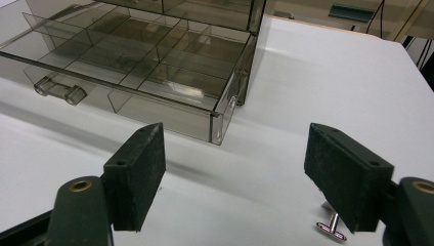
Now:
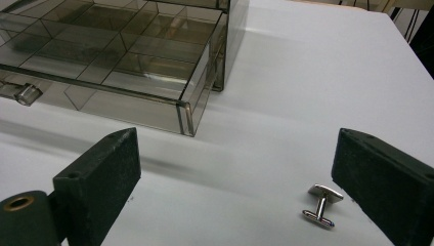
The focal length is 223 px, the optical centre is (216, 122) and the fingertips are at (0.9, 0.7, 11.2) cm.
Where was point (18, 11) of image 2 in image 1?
[62, 19]
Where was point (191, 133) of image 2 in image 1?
[219, 142]
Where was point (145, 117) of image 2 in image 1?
[175, 123]
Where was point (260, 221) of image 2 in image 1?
[276, 229]
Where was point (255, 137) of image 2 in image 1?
[273, 151]
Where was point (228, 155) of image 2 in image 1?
[248, 165]
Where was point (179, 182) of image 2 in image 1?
[201, 187]
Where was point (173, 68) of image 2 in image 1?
[199, 80]
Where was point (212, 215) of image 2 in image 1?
[231, 220]
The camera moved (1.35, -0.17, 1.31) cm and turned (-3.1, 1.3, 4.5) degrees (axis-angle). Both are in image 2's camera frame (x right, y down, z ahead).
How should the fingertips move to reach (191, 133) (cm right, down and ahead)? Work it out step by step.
In image 1: (219, 142)
Lens distortion: small
Corrected for the turn = (219, 142) rotated by (3.1, -1.3, -4.5) degrees = (215, 130)
Disparity in x = 215 − 191 = 24 px
Pixels from centre = 215 − 216 = -1 px
Depth = (focal length × move right − pixels from centre × move ahead) ÷ disparity = (223 × 1.35 − (-1) × 1.31) ÷ 24 = (301.05 − (-1.31)) ÷ 24 = 302.36 ÷ 24 = 12.6 cm
Right of the camera = (x − centre x) × depth ÷ focal length = (191 − 216) × 12.6 ÷ 223 = -1.4 cm
Down from the camera = (y − centre y) × depth ÷ focal length = (133 − 122) × 12.6 ÷ 223 = 0.6 cm
Offset = (right, down, depth) − fingertips = (-1.4, 0.6, 12.6) − (0.9, 0.7, 11.2) = (-2.3, -0.1, 1.4) cm
Between the fingers? maybe
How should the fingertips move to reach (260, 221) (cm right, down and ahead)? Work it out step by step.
In image 1: (276, 229)
Lens distortion: small
Corrected for the turn = (276, 229) rotated by (3.1, -1.3, -4.5) degrees = (277, 209)
Disparity in x = 277 − 260 = 17 px
Pixels from centre = 277 − 216 = 61 px
Depth = (focal length × move right − pixels from centre × move ahead) ÷ disparity = (223 × 1.35 − 61 × 1.31) ÷ 17 = (301.05 − 79.91) ÷ 17 = 221.14 ÷ 17 = 13.0 cm
Right of the camera = (x − centre x) × depth ÷ focal length = (260 − 216) × 13.0 ÷ 223 = 2.6 cm
Down from the camera = (y − centre y) × depth ÷ focal length = (221 − 122) × 13.0 ÷ 223 = 5.8 cm
Offset = (right, down, depth) − fingertips = (2.6, 5.8, 13.0) − (0.9, 0.7, 11.2) = (1.7, 5.1, 1.8) cm
Between the fingers? no
